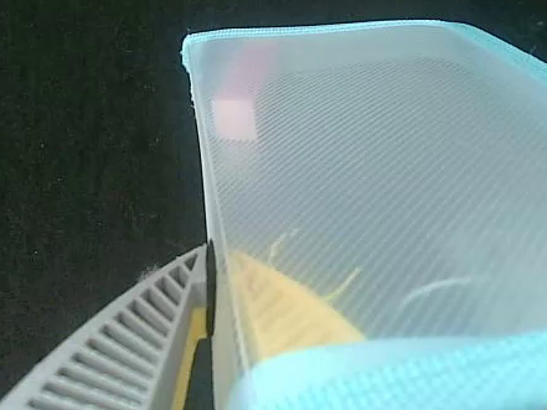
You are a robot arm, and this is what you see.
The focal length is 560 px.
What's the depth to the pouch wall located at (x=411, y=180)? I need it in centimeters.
19
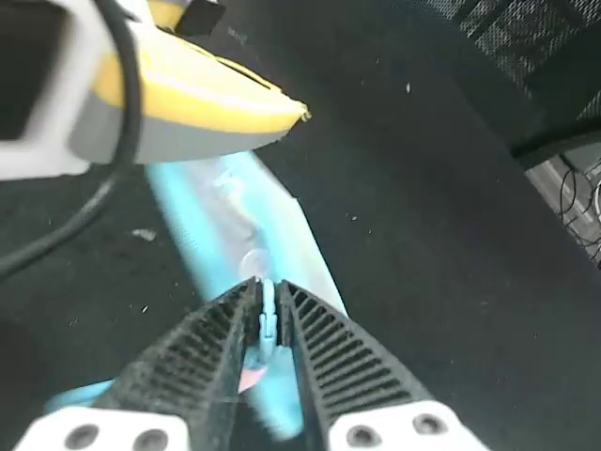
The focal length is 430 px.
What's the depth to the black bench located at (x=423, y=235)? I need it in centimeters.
39
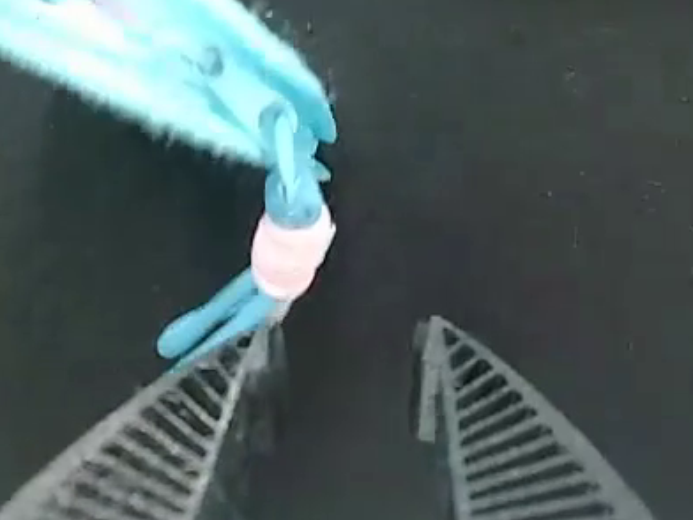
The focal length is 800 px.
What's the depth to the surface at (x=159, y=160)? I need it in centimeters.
31
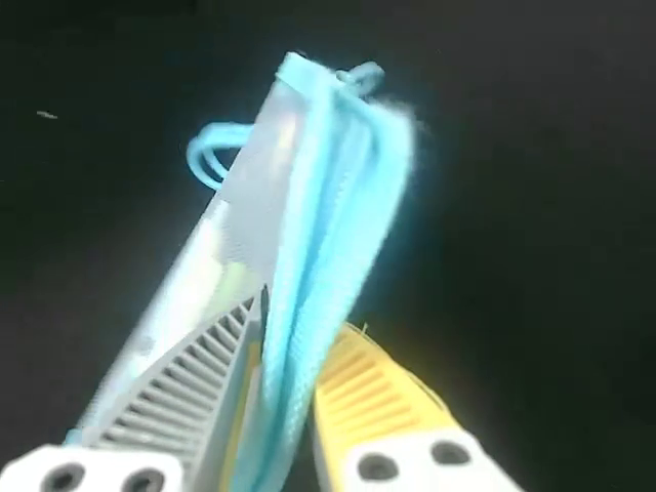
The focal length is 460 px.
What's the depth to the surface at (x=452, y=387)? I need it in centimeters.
24
